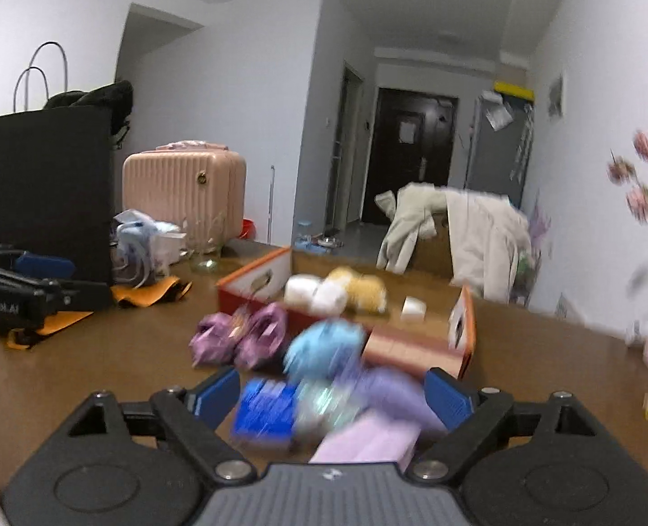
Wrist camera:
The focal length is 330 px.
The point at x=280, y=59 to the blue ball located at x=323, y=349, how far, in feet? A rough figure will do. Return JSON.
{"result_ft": 10}
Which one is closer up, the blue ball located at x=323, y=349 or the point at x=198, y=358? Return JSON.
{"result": "blue ball located at x=323, y=349"}
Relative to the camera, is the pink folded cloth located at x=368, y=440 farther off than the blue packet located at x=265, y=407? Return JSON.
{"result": false}
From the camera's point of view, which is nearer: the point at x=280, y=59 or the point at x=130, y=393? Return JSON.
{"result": "point at x=130, y=393"}
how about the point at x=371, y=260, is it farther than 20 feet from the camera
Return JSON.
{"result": false}
